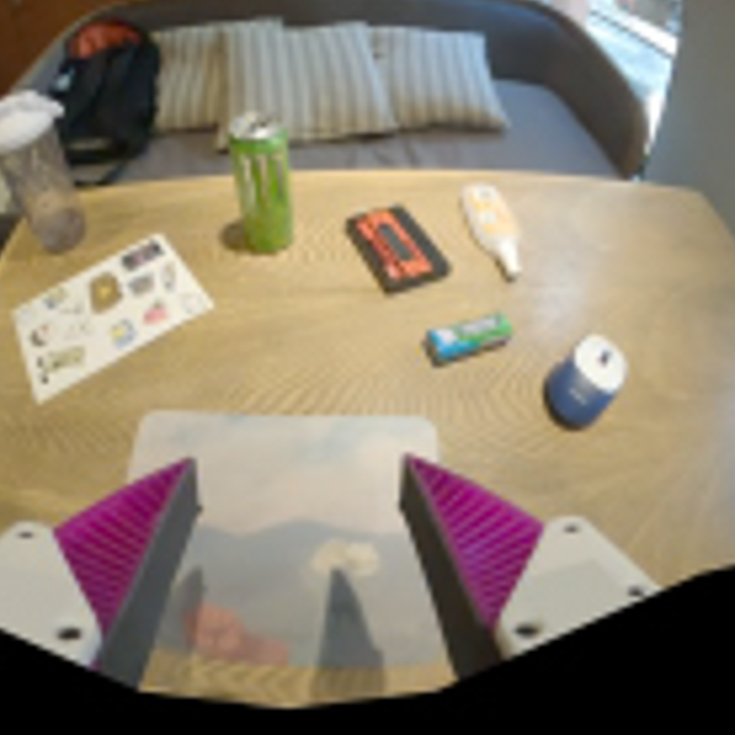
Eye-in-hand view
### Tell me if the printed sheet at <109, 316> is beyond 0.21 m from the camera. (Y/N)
Y

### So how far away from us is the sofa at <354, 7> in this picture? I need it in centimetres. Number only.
112.0

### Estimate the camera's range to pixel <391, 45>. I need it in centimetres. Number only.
111.4

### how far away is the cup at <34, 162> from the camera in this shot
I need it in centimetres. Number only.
38.7

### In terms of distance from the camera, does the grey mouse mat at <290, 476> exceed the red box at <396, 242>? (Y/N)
N

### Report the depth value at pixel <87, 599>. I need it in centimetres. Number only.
7.4

